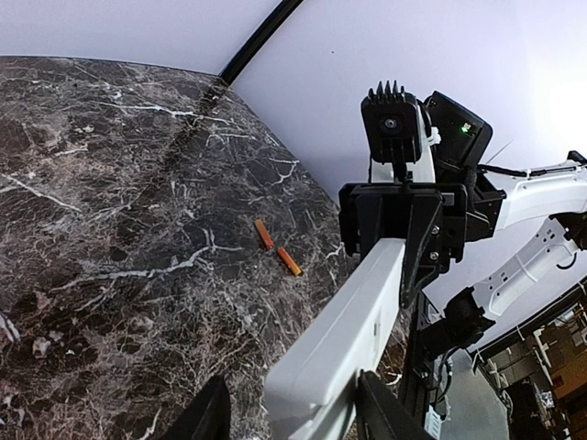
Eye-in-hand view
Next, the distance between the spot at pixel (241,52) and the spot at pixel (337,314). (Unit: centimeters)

80.4 cm

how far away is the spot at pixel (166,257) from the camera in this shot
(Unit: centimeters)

29.2 cm

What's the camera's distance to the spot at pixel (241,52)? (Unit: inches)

29.2 in

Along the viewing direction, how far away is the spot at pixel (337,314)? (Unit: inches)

4.2 in

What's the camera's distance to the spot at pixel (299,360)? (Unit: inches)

3.2 in

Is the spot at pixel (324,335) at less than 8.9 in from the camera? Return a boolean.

true

